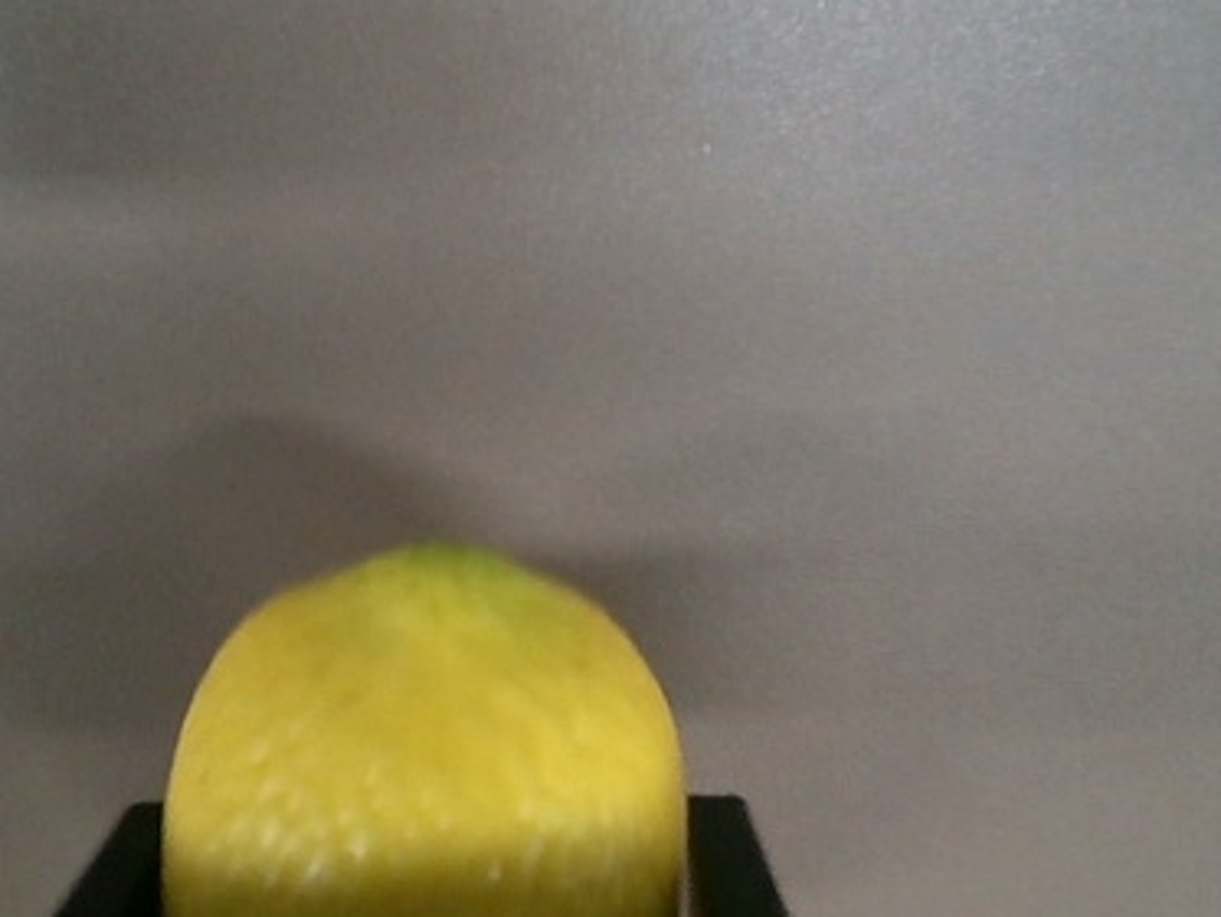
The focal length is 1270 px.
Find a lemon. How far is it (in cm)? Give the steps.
Position in the image: (430, 807)
Opposite edges: (165, 854), (682, 854)
Size in the image = 682 - 165 = 517 px
Actual size ≈ 5.5 cm
Depth = focal length × actual size / size in the image = 1270 × 5.5 / 517 = 13.5 cm
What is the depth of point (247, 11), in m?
0.176
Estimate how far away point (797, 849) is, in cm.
21.5
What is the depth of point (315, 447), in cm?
19.3
